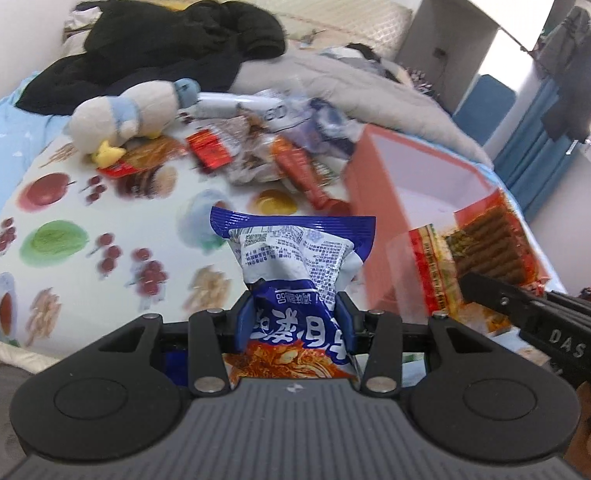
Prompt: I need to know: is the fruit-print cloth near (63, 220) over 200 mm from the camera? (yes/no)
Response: yes

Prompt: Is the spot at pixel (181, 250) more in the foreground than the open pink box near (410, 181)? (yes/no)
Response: yes

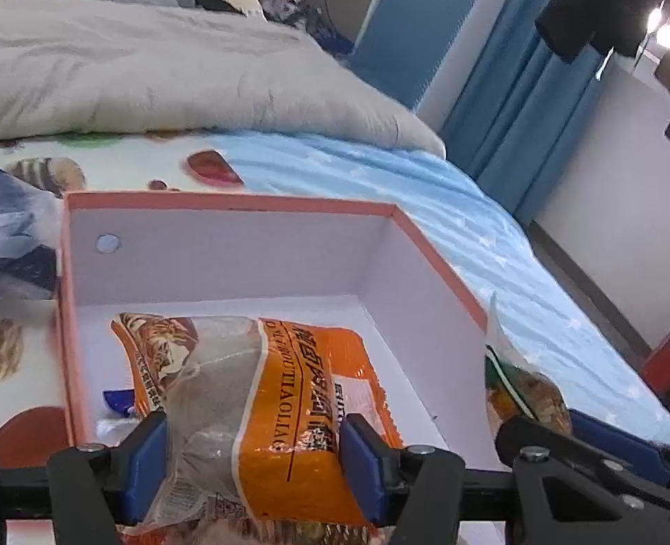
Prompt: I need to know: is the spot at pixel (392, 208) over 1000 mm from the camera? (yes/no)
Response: no

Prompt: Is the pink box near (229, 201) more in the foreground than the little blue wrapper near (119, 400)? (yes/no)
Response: no

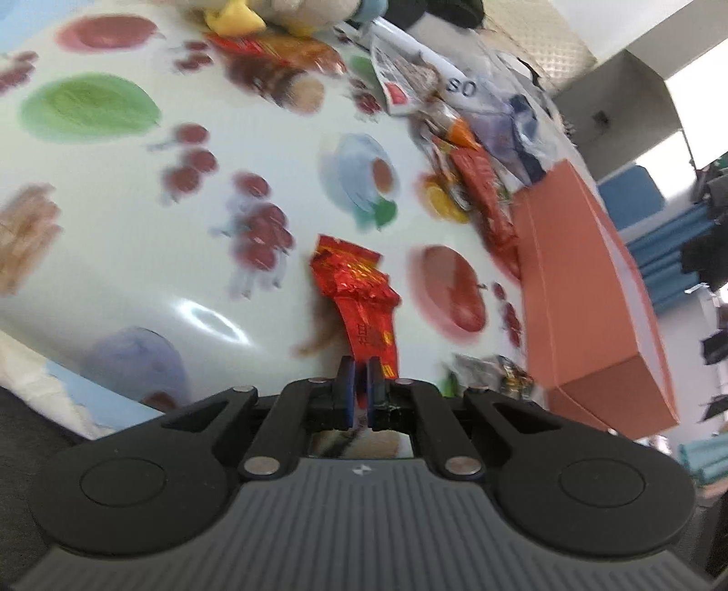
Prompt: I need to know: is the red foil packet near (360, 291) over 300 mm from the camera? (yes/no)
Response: no

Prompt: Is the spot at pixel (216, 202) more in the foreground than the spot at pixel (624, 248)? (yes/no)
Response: yes

